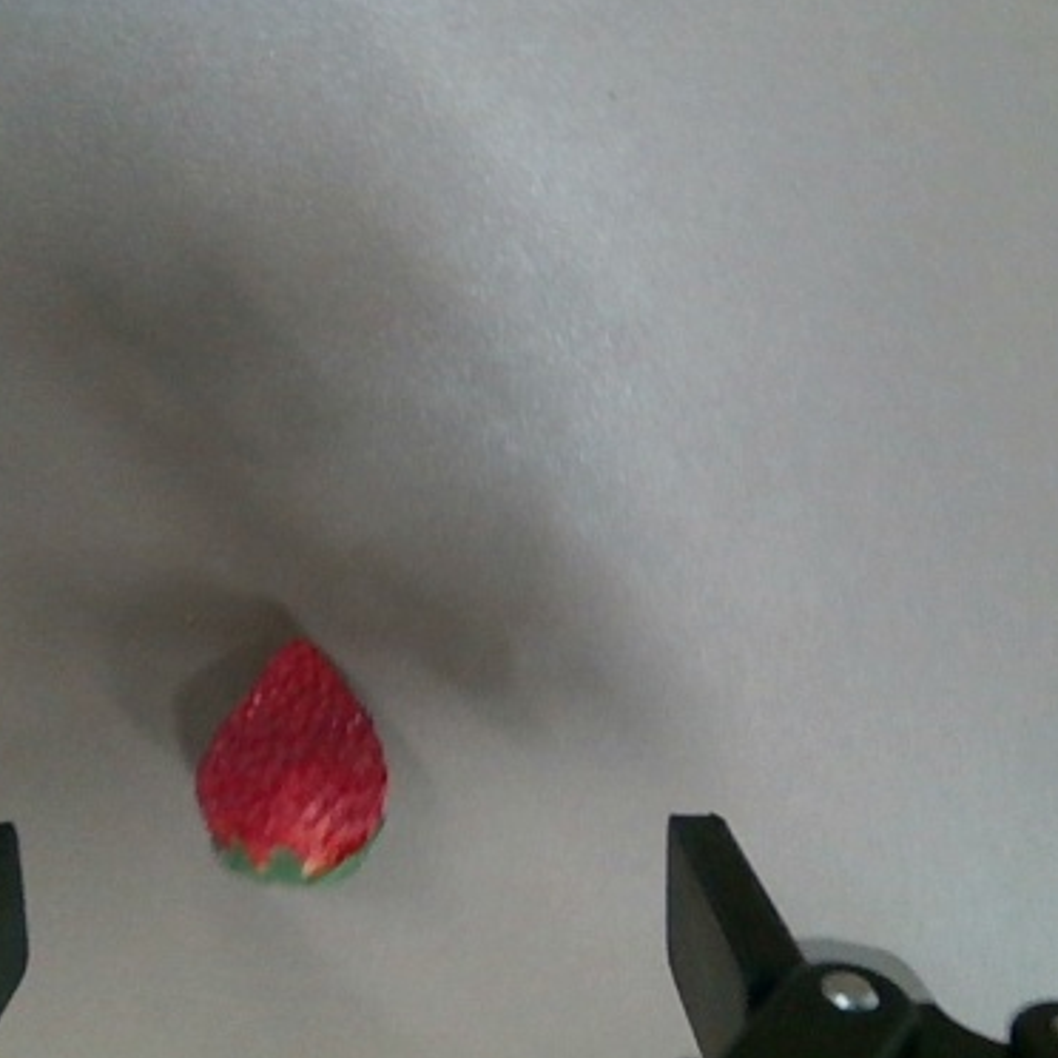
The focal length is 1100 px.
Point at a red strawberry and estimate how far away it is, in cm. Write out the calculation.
Pixel: (294, 763)
Endpoints: (233, 866), (357, 704)
Size in the image = sqrt((357 - 233)^2 + (866 - 704)^2) = 204 px
Real size ≈ 3.2 cm
Distance from the camera = focal length * real size / size in the image = 1100 * 3.2 / 204 = 17.3 cm
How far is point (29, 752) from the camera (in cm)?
18.6
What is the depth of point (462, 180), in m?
0.17
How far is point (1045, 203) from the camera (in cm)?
18.1
